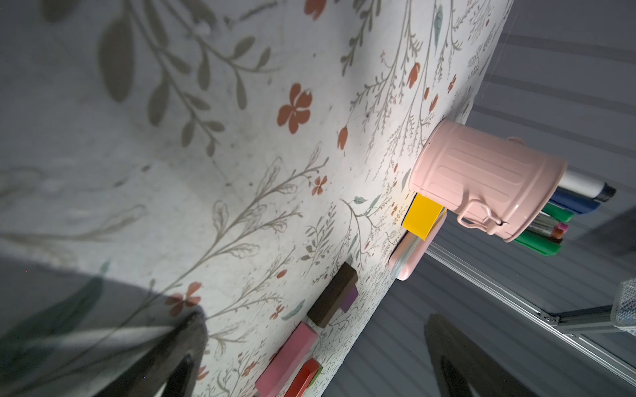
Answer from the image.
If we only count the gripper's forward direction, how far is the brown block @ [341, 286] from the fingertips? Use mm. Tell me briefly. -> Estimated 94 mm.
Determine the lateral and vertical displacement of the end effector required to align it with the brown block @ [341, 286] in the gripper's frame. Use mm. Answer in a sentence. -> It's 23 mm to the right and 80 mm down.
